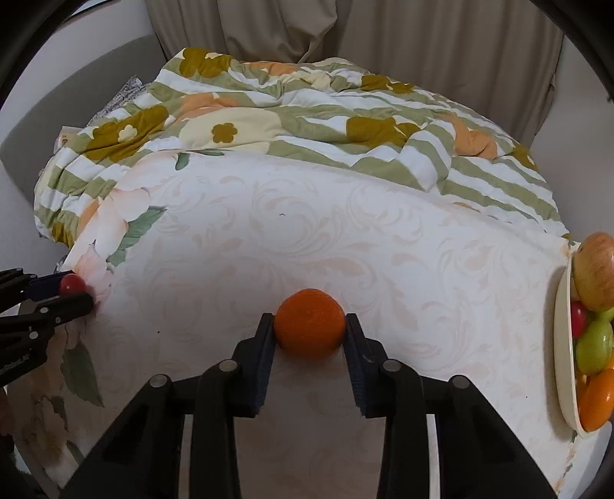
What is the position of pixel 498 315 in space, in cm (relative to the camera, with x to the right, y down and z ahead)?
(14.0, 3.9, 12.8)

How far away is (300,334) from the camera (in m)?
0.102

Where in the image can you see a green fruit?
(593, 347)

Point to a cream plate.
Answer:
[562,345]

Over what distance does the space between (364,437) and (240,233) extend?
0.496 ft

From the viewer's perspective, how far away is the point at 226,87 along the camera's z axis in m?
0.603

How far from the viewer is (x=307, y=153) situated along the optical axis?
0.476 m

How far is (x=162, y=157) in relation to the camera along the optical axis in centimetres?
21.1

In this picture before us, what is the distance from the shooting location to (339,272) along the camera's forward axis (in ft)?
0.478

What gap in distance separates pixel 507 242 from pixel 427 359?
14.2 cm

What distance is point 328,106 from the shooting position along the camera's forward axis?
1.804 feet

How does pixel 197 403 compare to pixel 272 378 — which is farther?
pixel 272 378

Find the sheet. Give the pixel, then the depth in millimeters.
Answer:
(345, 238), 158 millimeters

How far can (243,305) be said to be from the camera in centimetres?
13.5

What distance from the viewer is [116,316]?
5.03 inches

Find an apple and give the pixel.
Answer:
(594, 270)

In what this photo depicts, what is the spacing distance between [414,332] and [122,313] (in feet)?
0.651

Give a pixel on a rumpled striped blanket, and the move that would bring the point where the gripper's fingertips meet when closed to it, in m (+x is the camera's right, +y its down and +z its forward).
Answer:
(307, 114), offset (-0.002, -0.431, 0.414)

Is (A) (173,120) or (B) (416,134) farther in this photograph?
(A) (173,120)

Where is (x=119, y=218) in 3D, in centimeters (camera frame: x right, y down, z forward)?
(-18.1, -4.2, 17.1)

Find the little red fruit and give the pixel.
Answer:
(73, 284)

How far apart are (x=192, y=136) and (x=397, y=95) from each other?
0.732m

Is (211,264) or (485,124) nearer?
(211,264)
